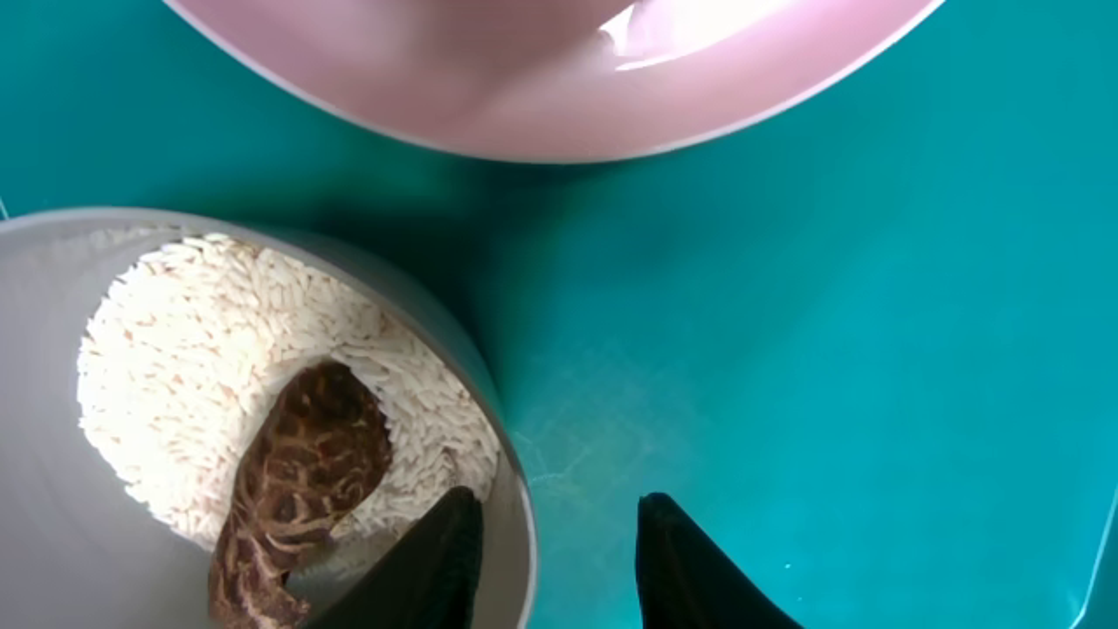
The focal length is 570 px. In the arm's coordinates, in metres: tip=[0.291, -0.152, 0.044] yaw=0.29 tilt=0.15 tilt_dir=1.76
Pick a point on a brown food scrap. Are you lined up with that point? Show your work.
Brown food scrap: pixel (308, 463)
Going straight down, the gripper lands at: (554, 388)
Gap right in the image ≈ -0.050 m
Gap up in the image ≈ -0.002 m
Image right, in the arm's axes = (cos(yaw), sin(yaw)) = (cos(0.29), sin(0.29)) = (0.958, 0.286)
Image up, in the arm's axes = (-sin(yaw), cos(yaw)) = (-0.286, 0.958)
Move = gap right * image right + gap up * image up = -0.050 * (0.958, 0.286) + (-0.002) * (-0.286, 0.958) = (-0.047, -0.016) m
Target = tip + move = (0.291, -0.152) + (-0.047, -0.016) = (0.244, -0.168) m
Distance to move = sqrt((-0.047)^2 + (-0.016)^2) = 0.050 m
Lined up (within 0.02 m)? 0.050 >= 0.02, so no
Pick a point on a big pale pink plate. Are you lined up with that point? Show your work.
Big pale pink plate: pixel (523, 70)
Going straight down, the gripper lands at: (554, 388)
Gap right in the image ≈ -0.007 m
Gap up in the image ≈ 0.072 m
Image right, in the arm's axes = (cos(yaw), sin(yaw)) = (cos(0.29), sin(0.29)) = (0.958, 0.286)
Image up, in the arm's axes = (-sin(yaw), cos(yaw)) = (-0.286, 0.958)
Move = gap right * image right + gap up * image up = -0.007 * (0.958, 0.286) + 0.072 * (-0.286, 0.958) = (-0.027, 0.067) m
Target = tip + move = (0.291, -0.152) + (-0.027, 0.067) = (0.264, -0.085) m
Distance to move = sqrt((-0.027)^2 + 0.067^2) = 0.072 m
Lined up (within 0.02 m)? 0.072 >= 0.02, so no
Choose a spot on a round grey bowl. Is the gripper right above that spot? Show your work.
Round grey bowl: pixel (42, 402)
Going straight down, the gripper lands at: (554, 388)
Gap right in the image ≈ -0.109 m
Gap up in the image ≈ 0.005 m, after correcting for the viewing angle (in raw pixels, the point is below the landing spot)
Image right, in the arm's axes = (cos(yaw), sin(yaw)) = (cos(0.29), sin(0.29)) = (0.958, 0.286)
Image up, in the arm's axes = (-sin(yaw), cos(yaw)) = (-0.286, 0.958)
Move = gap right * image right + gap up * image up = -0.109 * (0.958, 0.286) + 0.005 * (-0.286, 0.958) = (-0.106, -0.026) m
Target = tip + move = (0.291, -0.152) + (-0.106, -0.026) = (0.185, -0.178) m
Distance to move = sqrt((-0.106)^2 + (-0.026)^2) = 0.109 m
Lined up (within 0.02 m)? 0.109 >= 0.02, so no
